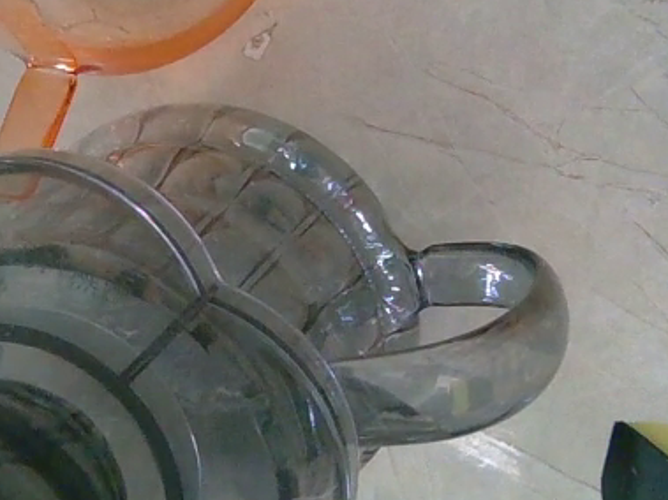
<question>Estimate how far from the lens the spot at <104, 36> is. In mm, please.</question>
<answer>183 mm</answer>
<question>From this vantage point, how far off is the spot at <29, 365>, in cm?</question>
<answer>8.6 cm</answer>
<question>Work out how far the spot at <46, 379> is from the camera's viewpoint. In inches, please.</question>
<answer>3.4 in</answer>
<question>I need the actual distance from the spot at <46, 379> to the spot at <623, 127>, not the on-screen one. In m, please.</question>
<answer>0.147 m</answer>
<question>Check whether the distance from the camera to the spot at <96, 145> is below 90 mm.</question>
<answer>No</answer>
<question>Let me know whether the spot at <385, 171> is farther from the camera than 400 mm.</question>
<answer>No</answer>
